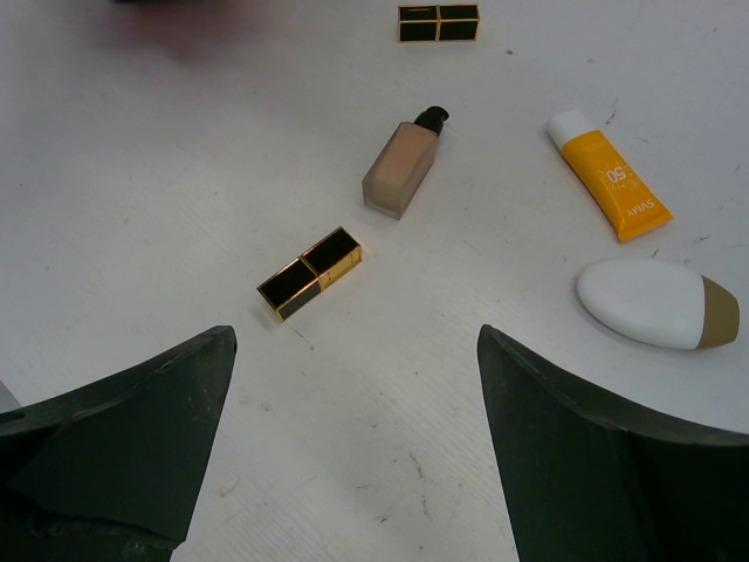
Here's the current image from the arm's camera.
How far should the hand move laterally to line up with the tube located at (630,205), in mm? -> 194 mm right
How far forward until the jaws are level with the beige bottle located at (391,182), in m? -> about 0.188 m
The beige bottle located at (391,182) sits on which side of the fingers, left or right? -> right
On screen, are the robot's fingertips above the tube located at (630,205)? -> no
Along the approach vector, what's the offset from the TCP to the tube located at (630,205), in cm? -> about 17.9 cm
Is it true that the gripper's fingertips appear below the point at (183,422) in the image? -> no
